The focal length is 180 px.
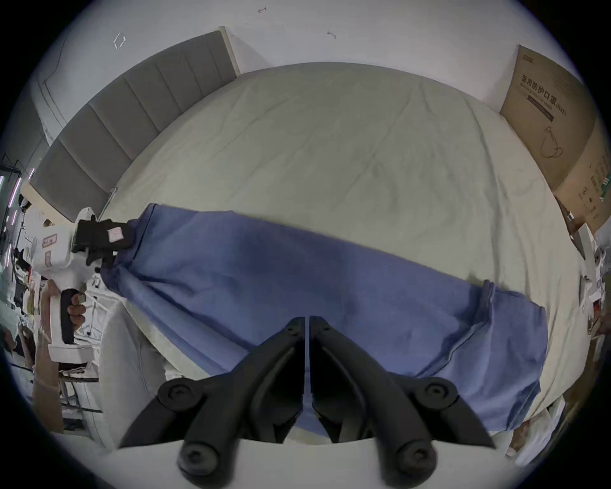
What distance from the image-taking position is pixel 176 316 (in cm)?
15.5

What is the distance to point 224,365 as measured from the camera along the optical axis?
13.0 centimetres

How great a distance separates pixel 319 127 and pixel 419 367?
358 millimetres

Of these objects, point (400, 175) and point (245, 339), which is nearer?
point (245, 339)

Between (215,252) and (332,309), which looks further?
(215,252)

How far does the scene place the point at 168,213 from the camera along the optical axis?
23.6 centimetres

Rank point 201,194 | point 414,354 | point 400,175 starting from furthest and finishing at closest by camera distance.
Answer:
1. point 201,194
2. point 400,175
3. point 414,354

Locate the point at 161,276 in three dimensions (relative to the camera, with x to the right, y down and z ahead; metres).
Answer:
(-0.190, 0.042, 0.188)

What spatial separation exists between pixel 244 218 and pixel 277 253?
6.5 centimetres

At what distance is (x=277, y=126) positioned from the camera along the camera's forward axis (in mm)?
292

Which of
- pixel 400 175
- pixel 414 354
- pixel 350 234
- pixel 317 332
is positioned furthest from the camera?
pixel 400 175

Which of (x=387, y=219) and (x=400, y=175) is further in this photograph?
(x=400, y=175)

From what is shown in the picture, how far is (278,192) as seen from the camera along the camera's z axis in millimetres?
217

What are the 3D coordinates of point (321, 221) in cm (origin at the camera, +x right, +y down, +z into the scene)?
(1.7, -2.5, 19.2)

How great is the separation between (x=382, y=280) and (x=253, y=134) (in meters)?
0.324

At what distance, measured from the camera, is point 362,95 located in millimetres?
330

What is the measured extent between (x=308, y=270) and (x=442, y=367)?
16.5 cm

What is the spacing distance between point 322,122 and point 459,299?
33.9 cm

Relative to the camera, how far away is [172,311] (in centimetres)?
15.9

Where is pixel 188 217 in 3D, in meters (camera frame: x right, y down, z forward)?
(-0.168, -0.039, 0.224)

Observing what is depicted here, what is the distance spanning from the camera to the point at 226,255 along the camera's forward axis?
187 mm

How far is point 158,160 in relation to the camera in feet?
1.126

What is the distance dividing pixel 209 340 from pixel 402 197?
0.260m
